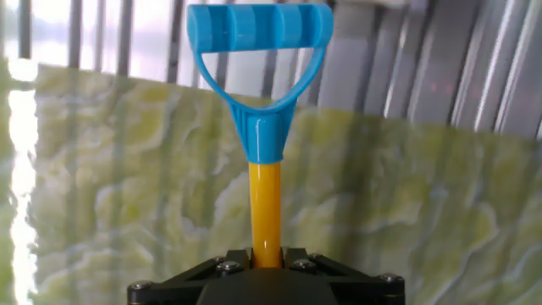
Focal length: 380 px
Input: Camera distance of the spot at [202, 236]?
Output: 14.1 in.
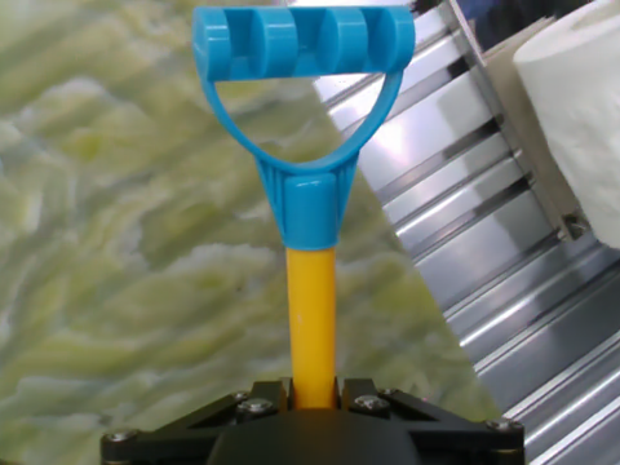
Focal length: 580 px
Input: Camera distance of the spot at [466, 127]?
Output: 13.1 in.
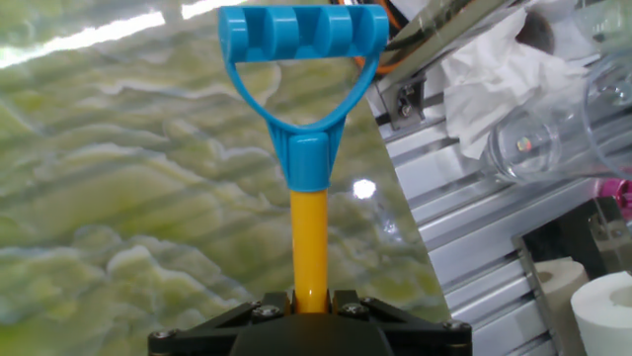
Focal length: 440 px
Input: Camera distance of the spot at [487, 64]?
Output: 15.0 in.
